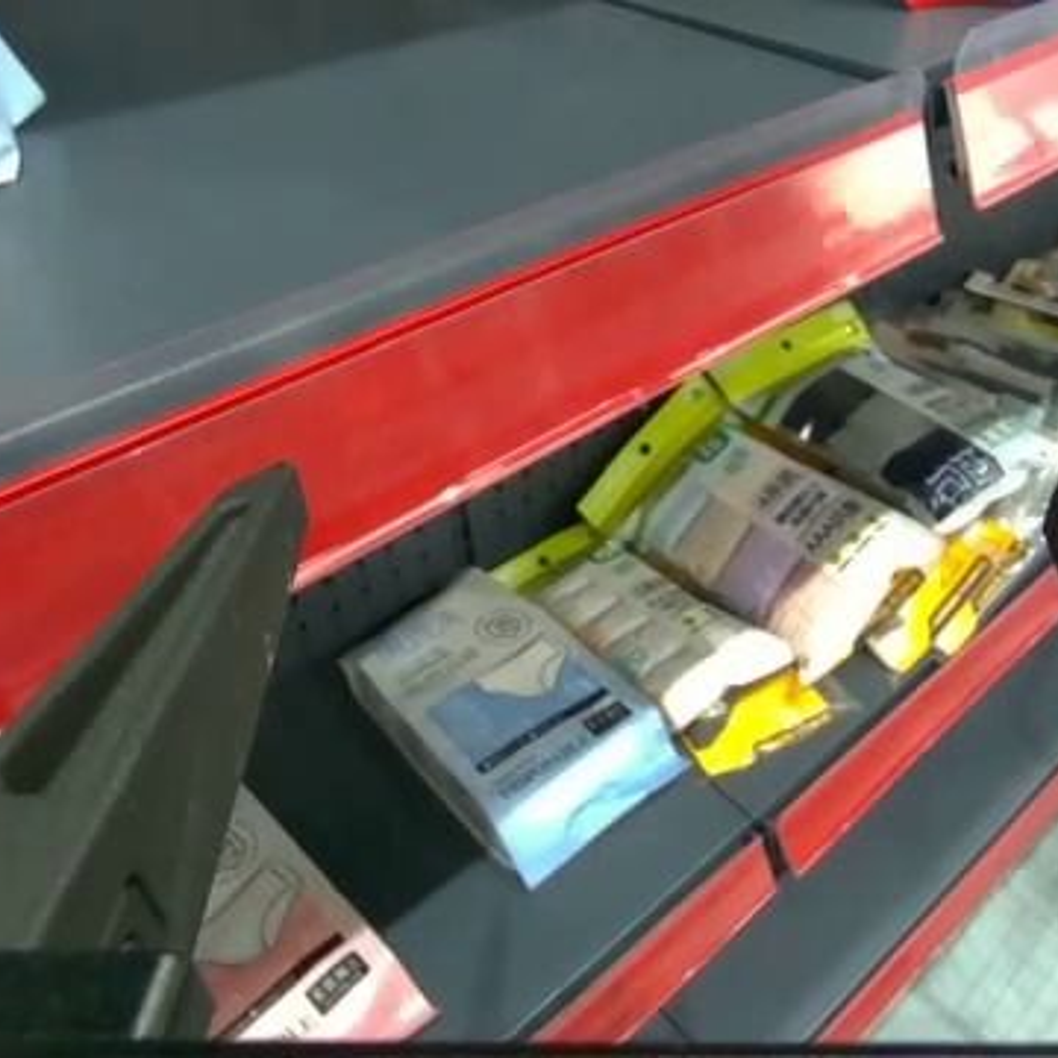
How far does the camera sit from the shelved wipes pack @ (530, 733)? approximately 57.2 centimeters
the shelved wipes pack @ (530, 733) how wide approximately 12.8 centimeters
